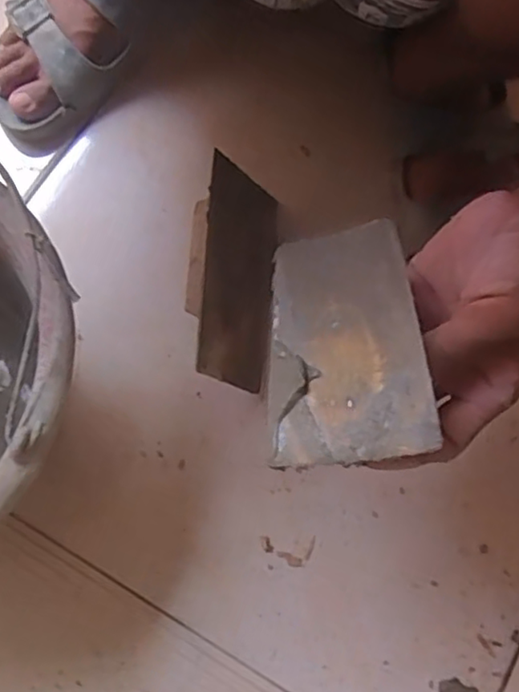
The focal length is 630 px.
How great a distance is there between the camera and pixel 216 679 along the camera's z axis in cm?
42.9

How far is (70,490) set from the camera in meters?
0.452

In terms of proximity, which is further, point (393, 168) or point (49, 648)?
point (393, 168)

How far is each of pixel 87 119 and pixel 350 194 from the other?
233 millimetres

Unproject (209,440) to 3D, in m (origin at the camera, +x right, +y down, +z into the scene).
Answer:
(-0.038, 0.072, 0.474)

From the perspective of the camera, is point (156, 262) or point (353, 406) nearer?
point (353, 406)

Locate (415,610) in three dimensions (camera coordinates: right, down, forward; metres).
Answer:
(0.111, 0.190, 0.456)

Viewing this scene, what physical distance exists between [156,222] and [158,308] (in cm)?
7.5

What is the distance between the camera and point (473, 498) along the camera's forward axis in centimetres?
47.5

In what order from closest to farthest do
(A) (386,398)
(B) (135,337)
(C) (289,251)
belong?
(A) (386,398), (C) (289,251), (B) (135,337)

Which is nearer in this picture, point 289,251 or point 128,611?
point 289,251

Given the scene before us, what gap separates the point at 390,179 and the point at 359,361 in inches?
11.64

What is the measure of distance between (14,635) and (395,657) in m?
0.266

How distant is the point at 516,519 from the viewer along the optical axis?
474 millimetres

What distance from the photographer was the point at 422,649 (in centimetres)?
44.8

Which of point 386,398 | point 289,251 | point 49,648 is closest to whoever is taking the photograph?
point 386,398

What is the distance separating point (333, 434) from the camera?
10.09 inches

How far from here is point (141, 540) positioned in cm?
44.9

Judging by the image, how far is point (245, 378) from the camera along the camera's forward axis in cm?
46.6

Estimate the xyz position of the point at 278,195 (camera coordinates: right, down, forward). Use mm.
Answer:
(16, -130, 541)

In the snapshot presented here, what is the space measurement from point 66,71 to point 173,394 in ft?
0.904

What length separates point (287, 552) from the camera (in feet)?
1.498

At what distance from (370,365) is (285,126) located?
1.159 ft
